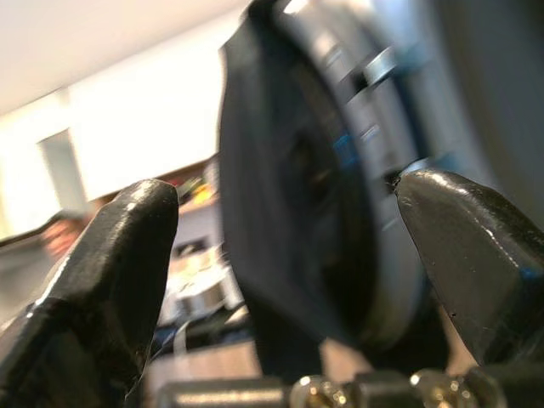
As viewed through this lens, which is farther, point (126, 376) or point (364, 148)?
point (364, 148)

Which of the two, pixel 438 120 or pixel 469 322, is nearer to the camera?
pixel 469 322

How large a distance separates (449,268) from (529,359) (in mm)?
23

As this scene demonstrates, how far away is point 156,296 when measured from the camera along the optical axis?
0.077 m

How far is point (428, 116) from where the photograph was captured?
0.786ft

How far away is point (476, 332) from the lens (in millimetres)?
73

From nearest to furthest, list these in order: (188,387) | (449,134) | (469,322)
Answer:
(188,387) < (469,322) < (449,134)

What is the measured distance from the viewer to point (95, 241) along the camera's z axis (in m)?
0.063

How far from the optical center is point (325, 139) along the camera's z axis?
0.286 metres

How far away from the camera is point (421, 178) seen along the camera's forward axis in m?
0.088

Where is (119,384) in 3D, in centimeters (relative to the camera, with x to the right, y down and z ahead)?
(-2.9, 3.5, 6.5)

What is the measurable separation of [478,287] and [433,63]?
21.1 cm

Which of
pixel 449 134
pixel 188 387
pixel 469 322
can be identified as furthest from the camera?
pixel 449 134

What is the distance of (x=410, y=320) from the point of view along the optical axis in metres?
0.285

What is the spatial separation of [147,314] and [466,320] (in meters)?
0.069

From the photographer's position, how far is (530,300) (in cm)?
5.8

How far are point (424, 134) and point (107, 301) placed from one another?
0.776 feet

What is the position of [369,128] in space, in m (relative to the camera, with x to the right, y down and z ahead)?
(0.074, -0.054, 0.262)

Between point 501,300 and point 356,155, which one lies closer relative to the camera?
point 501,300

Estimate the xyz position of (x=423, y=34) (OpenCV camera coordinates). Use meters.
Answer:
(0.104, -0.114, 0.235)

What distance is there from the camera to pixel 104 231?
0.215 ft

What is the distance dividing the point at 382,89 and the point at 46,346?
0.251 m

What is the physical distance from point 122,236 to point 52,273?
13 millimetres
